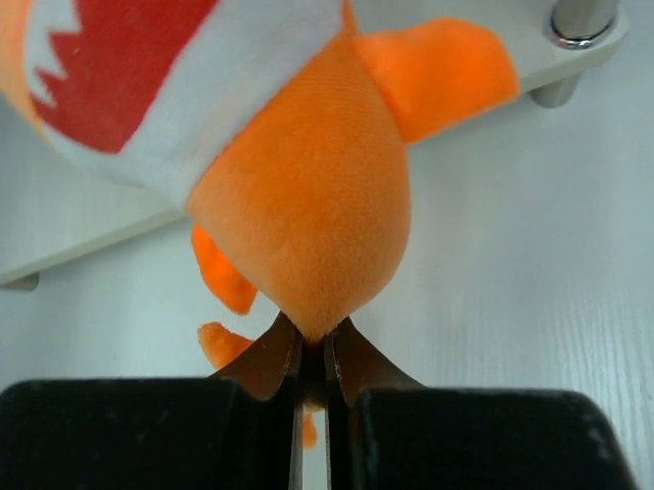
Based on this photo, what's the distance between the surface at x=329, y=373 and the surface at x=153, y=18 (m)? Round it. 0.08
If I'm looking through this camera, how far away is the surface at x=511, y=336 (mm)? 235
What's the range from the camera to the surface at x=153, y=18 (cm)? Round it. 9
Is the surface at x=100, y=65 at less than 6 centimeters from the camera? no
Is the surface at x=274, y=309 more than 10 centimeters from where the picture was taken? yes
